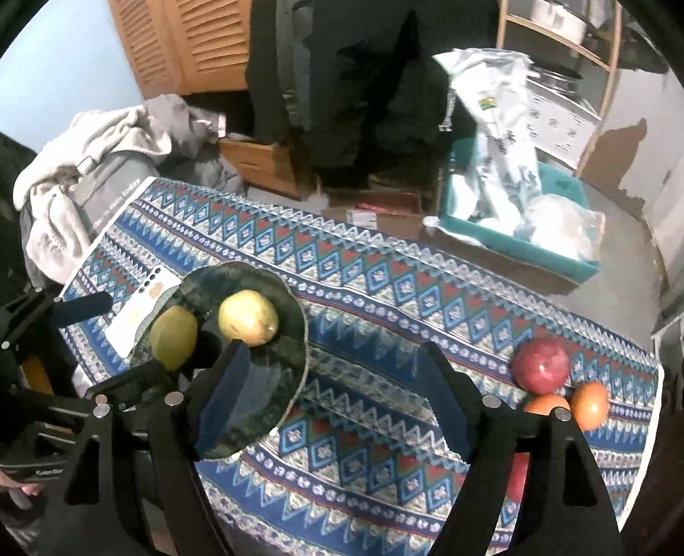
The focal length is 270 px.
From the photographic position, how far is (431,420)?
25.6cm

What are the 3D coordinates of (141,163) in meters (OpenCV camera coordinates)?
(-0.462, -0.266, 0.465)

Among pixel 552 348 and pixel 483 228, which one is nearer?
pixel 552 348

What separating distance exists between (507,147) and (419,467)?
47.4 centimetres

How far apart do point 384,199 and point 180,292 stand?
0.595 m

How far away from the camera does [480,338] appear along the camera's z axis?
0.974 feet

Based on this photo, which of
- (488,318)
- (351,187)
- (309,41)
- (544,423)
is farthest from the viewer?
(351,187)

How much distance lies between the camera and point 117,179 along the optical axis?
0.425m

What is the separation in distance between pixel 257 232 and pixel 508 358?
38.7cm

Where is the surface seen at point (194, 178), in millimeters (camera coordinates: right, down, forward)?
(-482, -326, 758)

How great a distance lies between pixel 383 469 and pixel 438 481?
0.218 feet

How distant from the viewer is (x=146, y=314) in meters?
0.334

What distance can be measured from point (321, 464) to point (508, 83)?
644 mm

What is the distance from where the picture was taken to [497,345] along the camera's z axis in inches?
11.45

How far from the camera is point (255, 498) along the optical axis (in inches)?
7.84

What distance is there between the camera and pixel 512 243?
1.284ft

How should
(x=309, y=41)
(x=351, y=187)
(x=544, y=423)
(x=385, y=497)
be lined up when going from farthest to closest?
(x=351, y=187), (x=309, y=41), (x=385, y=497), (x=544, y=423)

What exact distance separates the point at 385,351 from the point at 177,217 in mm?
418

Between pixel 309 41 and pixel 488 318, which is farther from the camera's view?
pixel 309 41

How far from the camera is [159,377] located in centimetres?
12.4

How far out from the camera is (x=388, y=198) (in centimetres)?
74.5

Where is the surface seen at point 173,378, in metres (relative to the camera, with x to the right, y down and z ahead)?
(-0.212, 0.129, 0.282)

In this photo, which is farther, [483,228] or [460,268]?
[483,228]
